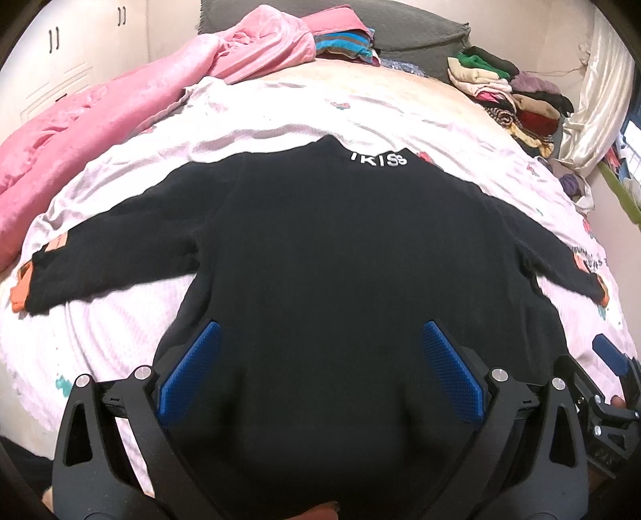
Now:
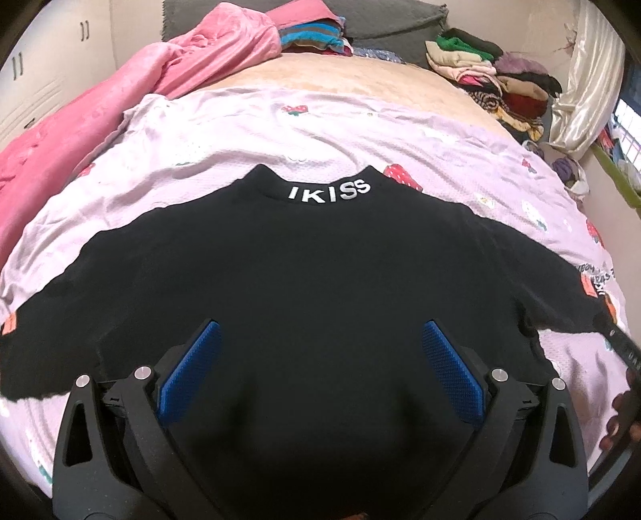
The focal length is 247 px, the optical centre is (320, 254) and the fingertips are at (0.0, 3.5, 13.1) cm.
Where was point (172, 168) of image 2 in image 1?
[252, 129]
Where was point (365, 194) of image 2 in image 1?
[403, 165]
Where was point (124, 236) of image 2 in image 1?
[213, 169]
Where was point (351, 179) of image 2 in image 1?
[394, 153]
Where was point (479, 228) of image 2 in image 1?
[487, 199]
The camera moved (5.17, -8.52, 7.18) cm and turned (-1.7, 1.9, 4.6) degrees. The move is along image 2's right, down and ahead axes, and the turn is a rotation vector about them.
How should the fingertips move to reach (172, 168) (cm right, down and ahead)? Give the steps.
In image 1: (252, 129)
Lens distortion: too large to triangulate
Estimated depth ≈ 25.5 cm
Right of the camera ≈ -18.4 cm
Down from the camera ≈ -10.8 cm
From the fingertips = (right, down, depth) - fingertips = (-18.4, -10.8, 25.5) - (0.0, 3.5, 13.1) = (-18.4, -14.3, 12.4) cm
Between the fingers? no
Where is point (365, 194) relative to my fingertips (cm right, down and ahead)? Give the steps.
In image 1: (403, 165)
Lens distortion: too large to triangulate
Estimated depth ≈ 26.1 cm
Right of the camera ≈ 5.0 cm
Down from the camera ≈ -6.6 cm
From the fingertips = (right, down, depth) - fingertips = (5.0, -6.6, 26.1) - (0.0, 3.5, 13.1) = (5.0, -10.1, 13.0) cm
Between the fingers? no
